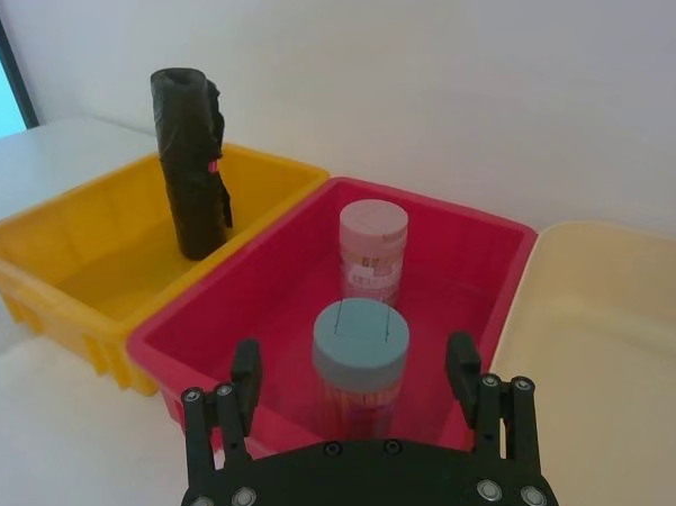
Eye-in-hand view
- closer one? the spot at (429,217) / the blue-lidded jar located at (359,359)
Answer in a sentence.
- Looking at the spot at (429,217) and the blue-lidded jar located at (359,359), what sits nearer the lens is the blue-lidded jar located at (359,359).
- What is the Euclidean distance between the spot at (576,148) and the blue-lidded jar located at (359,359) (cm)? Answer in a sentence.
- As the crow flies, the spot at (576,148) to the blue-lidded jar located at (359,359) is 29.7 centimeters.
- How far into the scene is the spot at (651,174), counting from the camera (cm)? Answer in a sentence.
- From the lens, the spot at (651,174) is about 36.4 centimeters away.
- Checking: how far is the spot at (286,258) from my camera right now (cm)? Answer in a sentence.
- Looking through the camera, the spot at (286,258) is about 35.2 centimeters away.
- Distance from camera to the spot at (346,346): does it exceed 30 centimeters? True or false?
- False
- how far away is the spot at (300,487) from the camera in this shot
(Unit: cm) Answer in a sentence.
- The distance from the camera to the spot at (300,487) is 10.4 centimeters.
